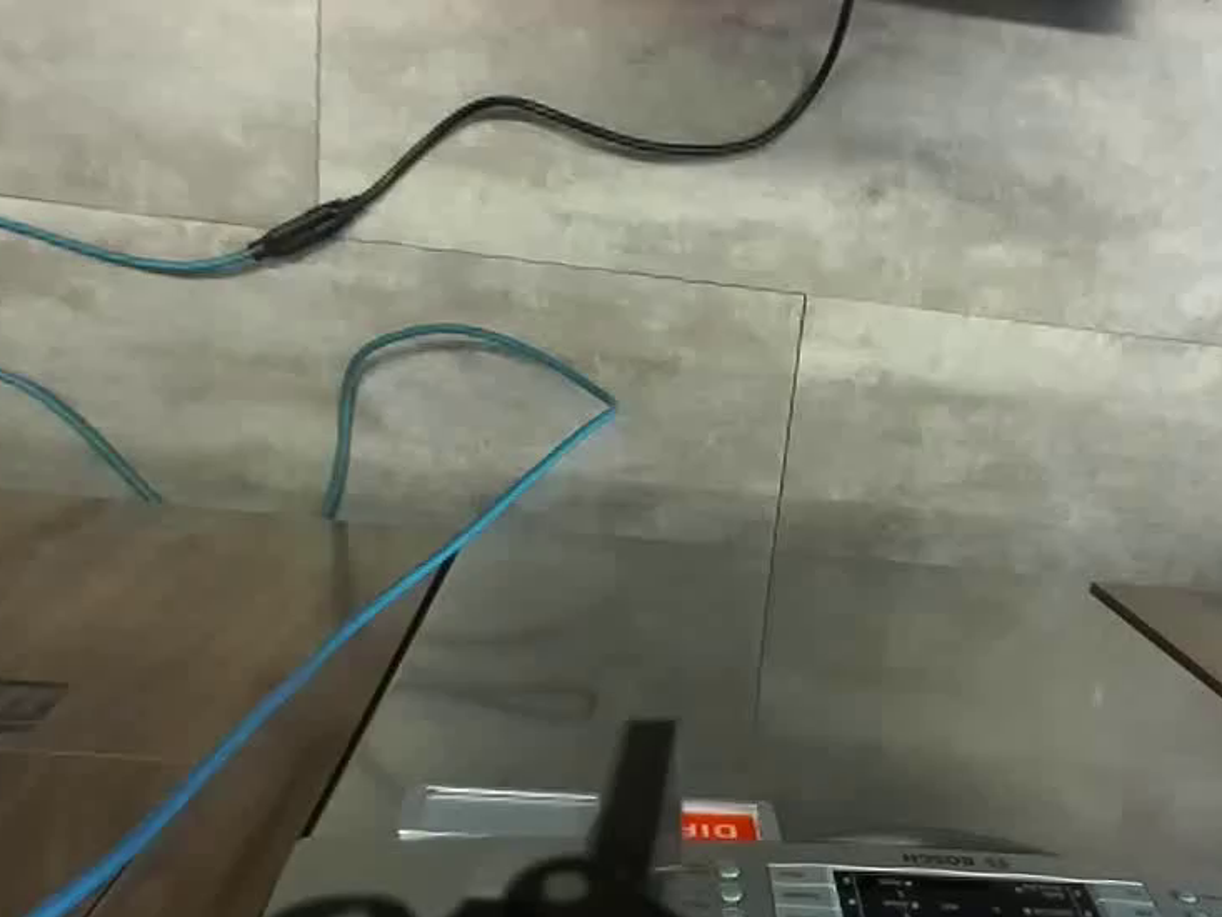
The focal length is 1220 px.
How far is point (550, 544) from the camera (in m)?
1.14
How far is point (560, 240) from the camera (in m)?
1.17
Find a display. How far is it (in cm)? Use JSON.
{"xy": [897, 902], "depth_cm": 54.0}
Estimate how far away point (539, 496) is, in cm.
124.5
